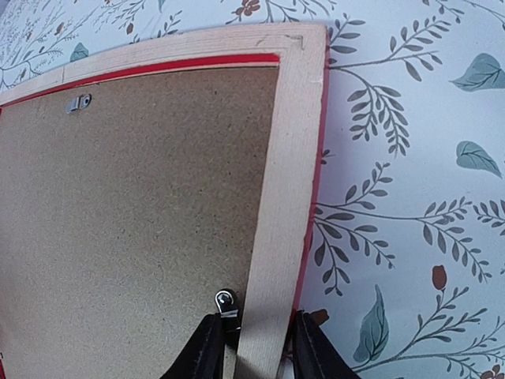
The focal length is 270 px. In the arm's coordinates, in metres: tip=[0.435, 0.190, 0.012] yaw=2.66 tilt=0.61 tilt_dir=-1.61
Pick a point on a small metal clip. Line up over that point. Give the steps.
Small metal clip: pixel (226, 300)
Where the gripper would land: (257, 325)
Gap right in the picture: about -0.012 m
Gap up in the picture: about 0.011 m
Picture right, in the arm's axes = (cos(yaw), sin(yaw)) = (cos(2.66), sin(2.66)) = (-0.886, 0.463)
Picture up, in the arm's axes = (-sin(yaw), cos(yaw)) = (-0.463, -0.886)
Move = gap right * picture right + gap up * picture up = -0.012 * (-0.886, 0.463) + 0.011 * (-0.463, -0.886) = (0.006, -0.015) m
New position = tip + move = (0.435, 0.190) + (0.006, -0.015) = (0.441, 0.175) m
Length of the move = sqrt(0.006^2 + (-0.015)^2) = 0.016 m
Already lined up (within 0.02 m)? 0.016 < 0.02, so yes
